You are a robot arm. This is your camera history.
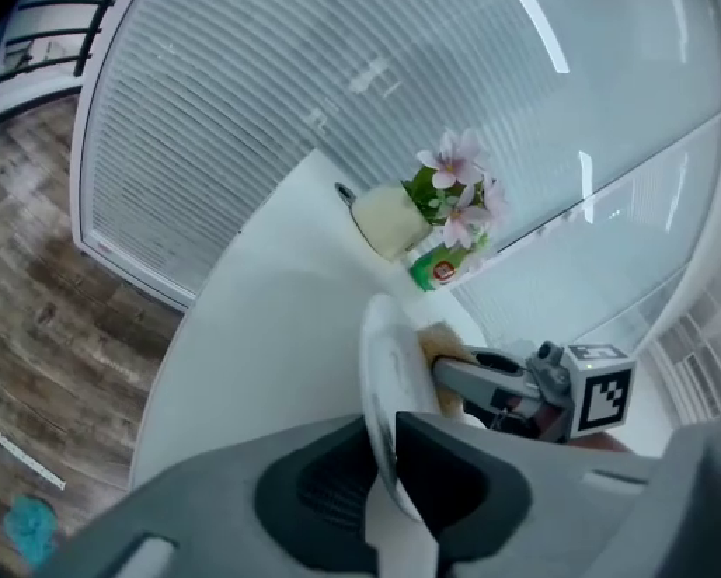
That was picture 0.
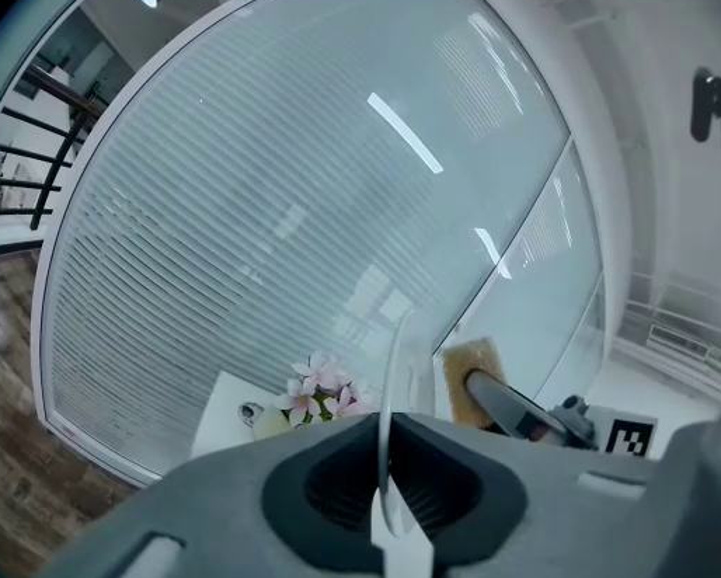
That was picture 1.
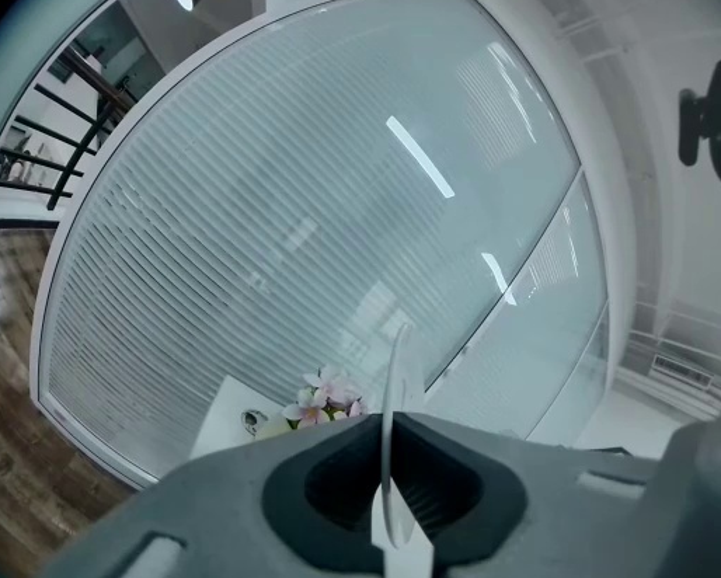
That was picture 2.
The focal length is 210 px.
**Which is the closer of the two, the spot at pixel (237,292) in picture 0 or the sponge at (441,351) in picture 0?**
the spot at pixel (237,292) in picture 0

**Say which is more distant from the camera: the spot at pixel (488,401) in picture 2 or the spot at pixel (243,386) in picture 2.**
the spot at pixel (488,401) in picture 2

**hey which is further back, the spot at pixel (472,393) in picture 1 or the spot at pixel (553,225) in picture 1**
the spot at pixel (553,225) in picture 1

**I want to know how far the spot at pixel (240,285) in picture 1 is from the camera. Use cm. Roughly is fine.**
45 cm

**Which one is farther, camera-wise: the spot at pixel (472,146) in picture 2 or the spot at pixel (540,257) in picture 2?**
the spot at pixel (540,257) in picture 2

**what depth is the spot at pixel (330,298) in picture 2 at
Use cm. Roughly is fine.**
50 cm

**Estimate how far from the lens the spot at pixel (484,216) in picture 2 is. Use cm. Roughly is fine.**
58 cm

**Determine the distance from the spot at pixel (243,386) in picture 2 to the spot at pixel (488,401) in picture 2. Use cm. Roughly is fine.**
88 cm

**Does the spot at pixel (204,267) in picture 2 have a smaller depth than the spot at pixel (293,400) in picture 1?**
no

